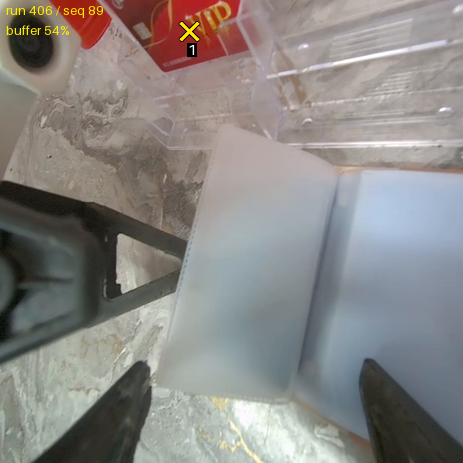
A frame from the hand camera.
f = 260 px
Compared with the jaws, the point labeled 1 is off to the left.
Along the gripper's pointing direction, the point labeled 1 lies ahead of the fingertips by 12.0 centimetres.
